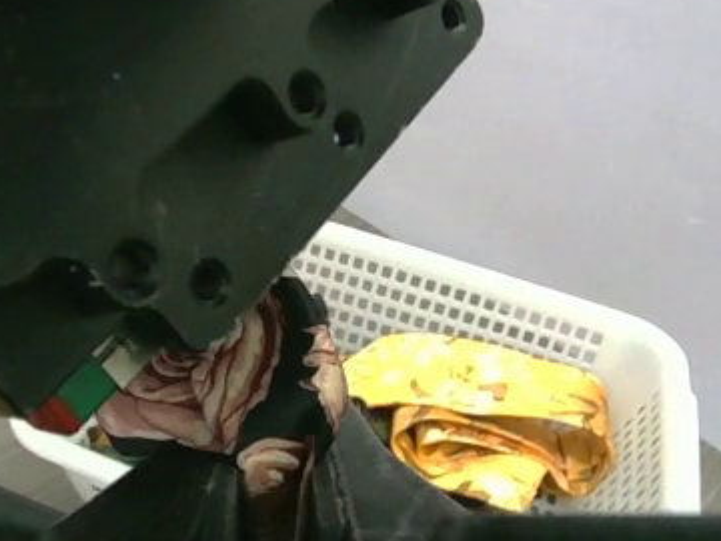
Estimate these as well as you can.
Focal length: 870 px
Range to the spot at pixel (x=345, y=495)? [inches] Use a full sentence.
The z-distance from the camera to the spot at pixel (x=345, y=495) is 3.6 inches.
Could you estimate how far the spot at pixel (x=669, y=403) is from the camera? [inches] Use a full sentence.
The spot at pixel (x=669, y=403) has a depth from the camera of 20.6 inches.
Depth of the spot at pixel (x=463, y=215) from the viewer? [inches] Use a full sentence.
The estimated depth of the spot at pixel (x=463, y=215) from the camera is 31.2 inches.
If I'm looking through this camera, how far away is the spot at pixel (x=677, y=79)? [inches] Use a full sentence.
The z-distance from the camera to the spot at pixel (x=677, y=79) is 24.8 inches.
Please report the distance between the lens and the spot at pixel (x=369, y=239). [inches] Use a full sentence.
Along the camera's viewing axis, the spot at pixel (x=369, y=239) is 23.8 inches out.
